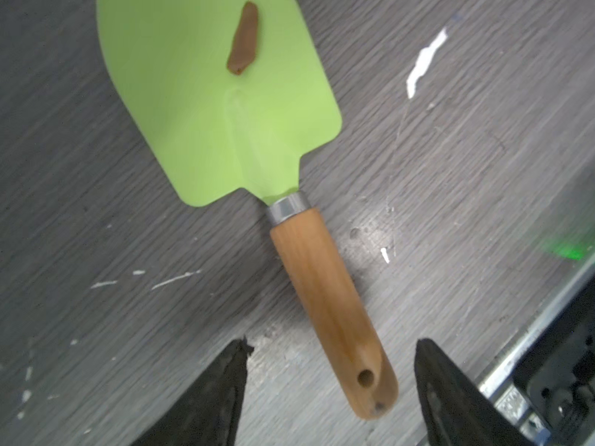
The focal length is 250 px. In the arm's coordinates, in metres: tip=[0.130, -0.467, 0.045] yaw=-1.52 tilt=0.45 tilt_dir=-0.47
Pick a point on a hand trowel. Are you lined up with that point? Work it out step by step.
Hand trowel: pixel (318, 277)
Where the gripper would land: (327, 355)
Error right in the picture ≈ -0.004 m
Error up in the picture ≈ 0.029 m
Picture right, in the arm's axes = (cos(yaw), sin(yaw)) = (cos(-1.52), sin(-1.52)) = (0.051, -0.999)
Picture up, in the arm's axes = (-sin(yaw), cos(yaw)) = (0.999, 0.051)
Move = error right × picture right + error up × picture up = -0.004 × (0.051, -0.999) + 0.029 × (0.999, 0.051) = (0.029, 0.005) m
Target = tip + move = (0.130, -0.467) + (0.029, 0.005) = (0.159, -0.462) m
Distance to move = √(0.029² + 0.005²) = 0.029 m
Lined up (within 0.02 m)? 0.029 ≥ 0.02, so no
